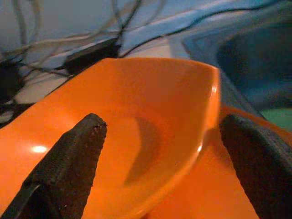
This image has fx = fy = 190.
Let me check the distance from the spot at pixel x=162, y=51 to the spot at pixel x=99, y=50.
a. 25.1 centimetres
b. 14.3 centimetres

b

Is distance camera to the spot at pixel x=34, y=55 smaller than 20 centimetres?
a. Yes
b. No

b

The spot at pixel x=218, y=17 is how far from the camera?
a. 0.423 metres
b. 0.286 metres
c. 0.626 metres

a

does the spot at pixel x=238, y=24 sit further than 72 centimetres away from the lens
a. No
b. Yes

a

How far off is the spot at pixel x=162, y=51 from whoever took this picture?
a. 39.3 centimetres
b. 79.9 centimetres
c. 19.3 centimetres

a

